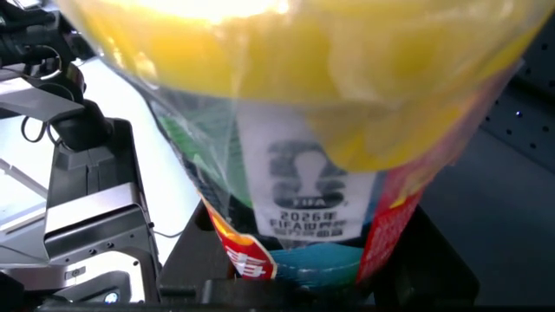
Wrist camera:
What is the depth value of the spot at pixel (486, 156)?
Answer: Measured from the camera, the spot at pixel (486, 156) is 29.8 cm away.
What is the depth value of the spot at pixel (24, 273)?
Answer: Measured from the camera, the spot at pixel (24, 273) is 36.2 cm away.
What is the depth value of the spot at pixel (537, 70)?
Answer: Measured from the camera, the spot at pixel (537, 70) is 26.7 cm away.
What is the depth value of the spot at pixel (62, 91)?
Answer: Measured from the camera, the spot at pixel (62, 91) is 45.1 cm away.
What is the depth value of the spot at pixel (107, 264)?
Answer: Measured from the camera, the spot at pixel (107, 264) is 40.4 cm away.
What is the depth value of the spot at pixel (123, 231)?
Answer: Measured from the camera, the spot at pixel (123, 231) is 45.3 cm away.
